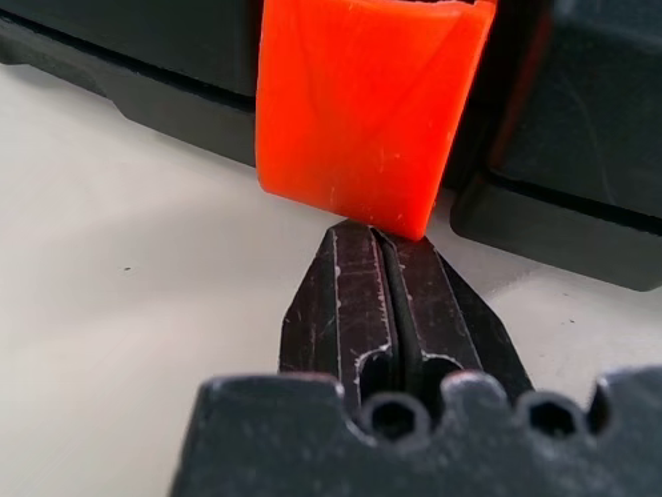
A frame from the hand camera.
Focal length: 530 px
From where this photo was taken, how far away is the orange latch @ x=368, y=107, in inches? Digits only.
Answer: 2.6
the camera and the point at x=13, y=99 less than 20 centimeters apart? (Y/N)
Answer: Y
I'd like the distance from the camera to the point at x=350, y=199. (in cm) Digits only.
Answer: 7.6
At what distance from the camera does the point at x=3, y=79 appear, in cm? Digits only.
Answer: 12.5
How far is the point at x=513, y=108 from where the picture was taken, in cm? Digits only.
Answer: 6.5
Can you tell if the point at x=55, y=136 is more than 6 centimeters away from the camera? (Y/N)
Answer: Y
